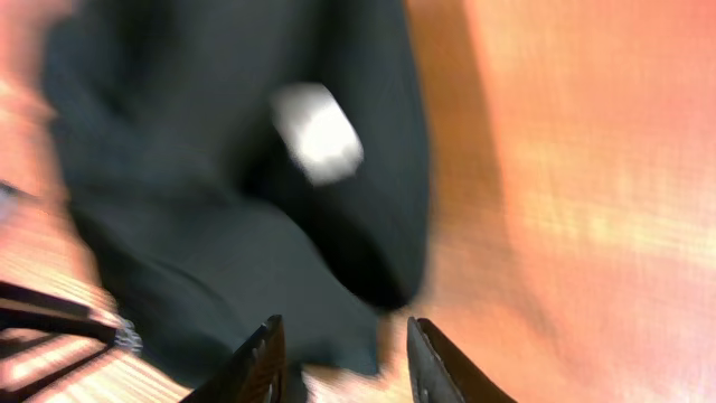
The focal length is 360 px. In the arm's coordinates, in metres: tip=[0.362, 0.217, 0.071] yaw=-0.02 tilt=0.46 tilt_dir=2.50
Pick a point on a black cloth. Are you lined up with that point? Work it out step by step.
Black cloth: pixel (229, 245)
Spot straight below the gripper: (421, 247)
Error right in the picture ≈ -0.116 m
Error up in the picture ≈ -0.013 m
Picture right, in the arm's axes = (cos(yaw), sin(yaw)) = (cos(-0.02), sin(-0.02)) = (1.000, -0.020)
Picture up, in the arm's axes = (-sin(yaw), cos(yaw)) = (0.020, 1.000)
Move = error right · picture right + error up · picture up = -0.116 · (1.000, -0.020) + (-0.013) · (0.020, 1.000) = (-0.116, -0.011) m
New position = tip + move = (0.362, 0.217) + (-0.116, -0.011) = (0.246, 0.206) m
Distance to move = √((-0.116)² + (-0.011)²) = 0.117 m
Lined up (within 0.02 m)? 0.117 ≥ 0.02, so no
